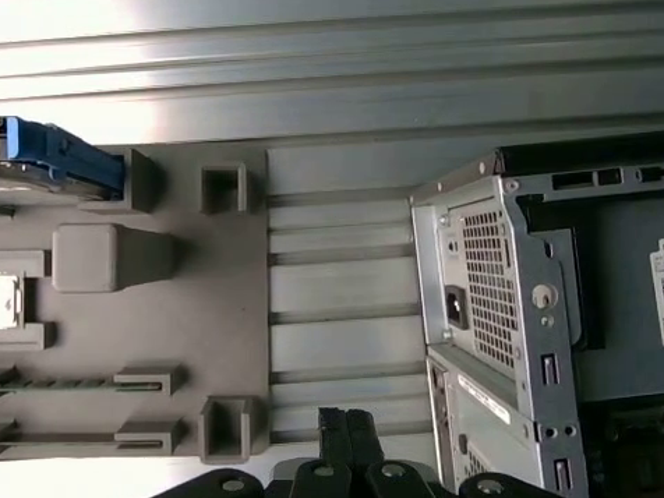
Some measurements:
Estimate the camera's range to pixel column 550, row 430. Use cm. -> Estimated at 20.8 centimetres.
Which is the far one, pixel column 88, row 201 or pixel column 329, row 378? -> pixel column 329, row 378
Say the depth of pixel column 83, row 388. Use cm. -> The camera is 34.5 centimetres from pixel column 83, row 388.
What's the camera depth reading for pixel column 161, row 14? Use cm. -> Maybe 36.8 centimetres.
Checking: how far is pixel column 265, row 419 from my camera right now? Use cm. -> The camera is 36.9 centimetres from pixel column 265, row 419.
